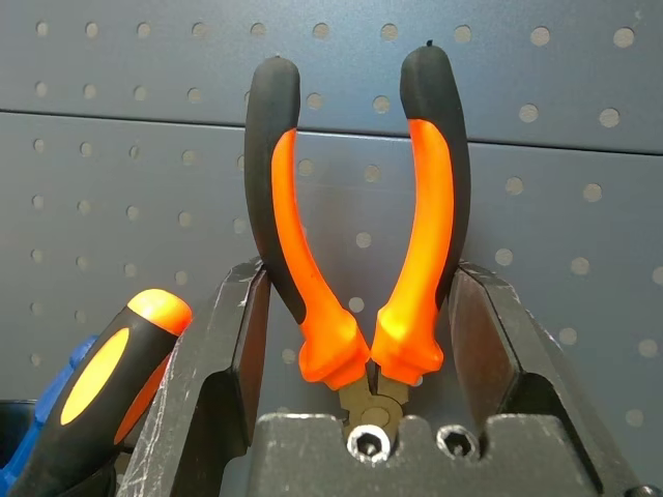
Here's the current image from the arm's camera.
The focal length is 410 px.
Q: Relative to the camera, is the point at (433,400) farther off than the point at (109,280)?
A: No.
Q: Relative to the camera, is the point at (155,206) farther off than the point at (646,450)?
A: Yes.
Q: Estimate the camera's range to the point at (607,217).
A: 13.7 cm.
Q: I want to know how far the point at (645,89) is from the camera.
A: 13.3 cm.
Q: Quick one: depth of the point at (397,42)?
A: 14.8 cm.
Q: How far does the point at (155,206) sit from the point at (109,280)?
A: 4.1 cm.
